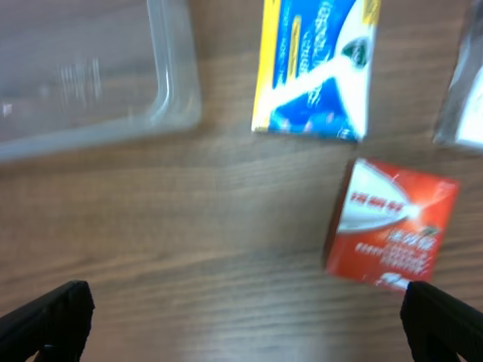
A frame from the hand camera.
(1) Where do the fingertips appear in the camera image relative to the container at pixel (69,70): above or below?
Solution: below
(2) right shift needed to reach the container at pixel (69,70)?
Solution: no
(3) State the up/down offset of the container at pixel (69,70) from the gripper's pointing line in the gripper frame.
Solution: 3.9cm up
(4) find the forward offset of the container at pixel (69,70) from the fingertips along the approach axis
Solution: 23.9cm
